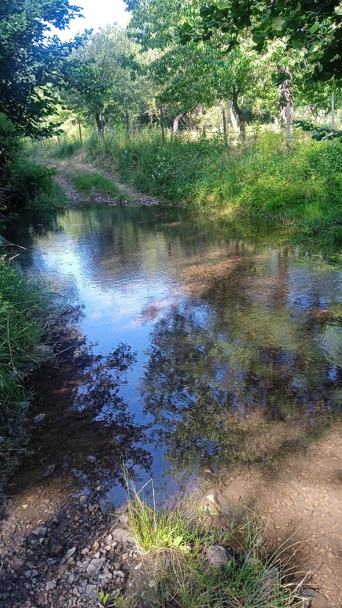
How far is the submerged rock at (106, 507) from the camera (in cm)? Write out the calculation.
Edges: (106, 498), (106, 516)
Physical size ≈ 10.9 cm
Apparent size = 516 - 498 = 18 px
Focal length ≈ 410 px
Depth = focal length × physical size / apparent size = 410 × 10.9 / 18 = 248.3 cm
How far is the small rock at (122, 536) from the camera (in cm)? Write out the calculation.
Edges: (112, 532), (133, 540)
Physical size ≈ 13.0 cm
Apparent size = √((133 - 112)² + (540 - 532)²) = 22 px
Depth = focal length × physical size / apparent size = 410 × 13.0 / 22 = 242.3 cm
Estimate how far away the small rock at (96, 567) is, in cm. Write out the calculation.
Edges: (102, 557), (92, 577)
Physical size ≈ 11.5 cm
Apparent size = √((102 - 92)² + (577 - 557)²) = 22 px
Depth = focal length × physical size / apparent size = 410 × 11.5 / 22 = 214.3 cm
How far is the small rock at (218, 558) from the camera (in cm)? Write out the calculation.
Edges: (205, 558), (233, 558)
Physical size ≈ 14.3 cm
Apparent size = 233 - 205 = 28 px
Depth = focal length × physical size / apparent size = 410 × 14.3 / 28 = 209.4 cm
